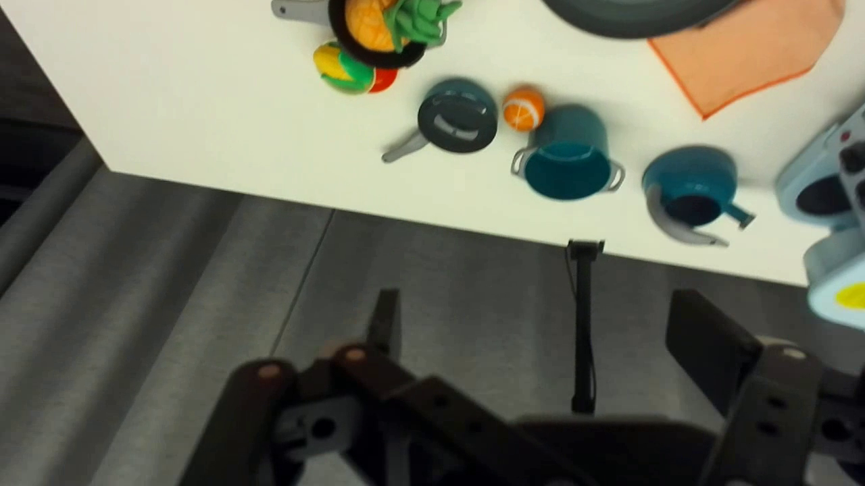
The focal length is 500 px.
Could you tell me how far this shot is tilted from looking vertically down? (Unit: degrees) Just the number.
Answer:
55
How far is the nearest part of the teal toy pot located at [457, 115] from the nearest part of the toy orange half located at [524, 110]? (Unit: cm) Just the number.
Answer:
1.2
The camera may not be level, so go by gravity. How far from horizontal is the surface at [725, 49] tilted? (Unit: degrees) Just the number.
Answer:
2
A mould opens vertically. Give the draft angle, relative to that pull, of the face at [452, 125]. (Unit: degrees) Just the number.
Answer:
85
